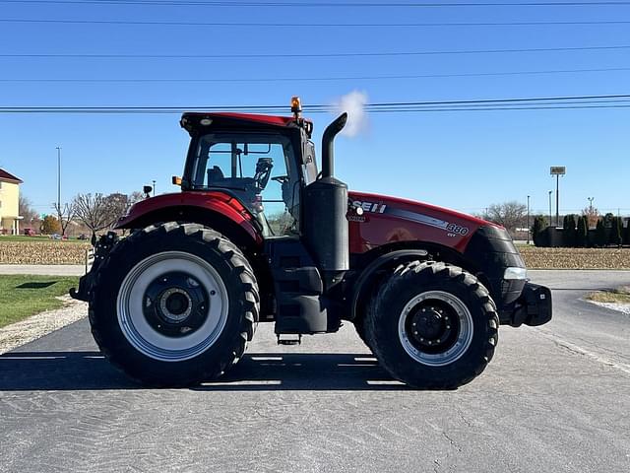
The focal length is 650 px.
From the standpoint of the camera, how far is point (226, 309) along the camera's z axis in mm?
6070

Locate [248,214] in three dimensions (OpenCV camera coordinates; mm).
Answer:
(-670, -223, 6543)

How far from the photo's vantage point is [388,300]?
6059 mm

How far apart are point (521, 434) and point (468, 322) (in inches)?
59.2

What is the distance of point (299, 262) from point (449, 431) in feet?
7.32

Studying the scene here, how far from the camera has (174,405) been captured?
5.39m

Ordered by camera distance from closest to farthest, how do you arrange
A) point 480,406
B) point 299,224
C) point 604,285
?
point 480,406
point 299,224
point 604,285

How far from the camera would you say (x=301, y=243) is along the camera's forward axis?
6434mm

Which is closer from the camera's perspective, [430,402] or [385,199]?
[430,402]

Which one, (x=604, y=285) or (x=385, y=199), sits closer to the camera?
(x=385, y=199)

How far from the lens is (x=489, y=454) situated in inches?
169

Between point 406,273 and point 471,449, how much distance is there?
6.67ft

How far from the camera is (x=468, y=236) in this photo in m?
6.60

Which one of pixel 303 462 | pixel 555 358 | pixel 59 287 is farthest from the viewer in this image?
pixel 59 287

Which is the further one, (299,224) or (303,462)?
(299,224)

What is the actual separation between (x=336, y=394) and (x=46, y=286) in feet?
51.6

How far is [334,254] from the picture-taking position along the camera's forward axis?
20.7 feet

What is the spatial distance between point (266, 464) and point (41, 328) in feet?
25.1

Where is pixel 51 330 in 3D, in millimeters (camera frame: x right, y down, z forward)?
(-4175, 1490, 10281)

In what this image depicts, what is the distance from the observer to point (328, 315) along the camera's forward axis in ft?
20.5

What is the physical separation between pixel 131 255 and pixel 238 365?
1913 millimetres

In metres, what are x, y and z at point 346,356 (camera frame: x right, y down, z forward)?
(0.38, 1.48, 8.04)

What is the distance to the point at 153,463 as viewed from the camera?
407 cm
